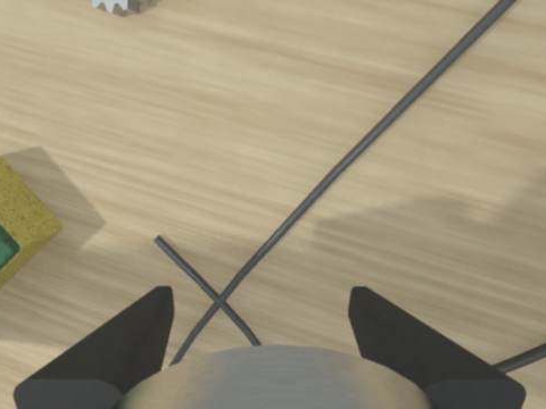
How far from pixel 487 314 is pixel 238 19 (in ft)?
0.642

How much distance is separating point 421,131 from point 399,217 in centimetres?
4.3

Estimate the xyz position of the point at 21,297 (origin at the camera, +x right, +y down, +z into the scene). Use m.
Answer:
(-0.185, 0.068, 0.237)

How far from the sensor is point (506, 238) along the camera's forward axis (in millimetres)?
173

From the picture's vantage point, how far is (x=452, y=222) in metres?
0.175

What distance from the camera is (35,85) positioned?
18.6cm

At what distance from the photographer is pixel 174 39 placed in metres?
0.168

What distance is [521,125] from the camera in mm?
158

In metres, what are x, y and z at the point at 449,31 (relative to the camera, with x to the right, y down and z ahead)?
(0.075, -0.074, 0.151)

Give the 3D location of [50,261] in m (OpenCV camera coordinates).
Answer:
(-0.153, 0.039, 0.223)

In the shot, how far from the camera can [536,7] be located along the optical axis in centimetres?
14.4

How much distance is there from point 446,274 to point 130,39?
0.204m

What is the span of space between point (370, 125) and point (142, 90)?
119 mm

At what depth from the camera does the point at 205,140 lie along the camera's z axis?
18.1 centimetres

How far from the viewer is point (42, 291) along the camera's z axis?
0.232 m

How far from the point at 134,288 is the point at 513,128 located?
0.224m

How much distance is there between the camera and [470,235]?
0.575 feet
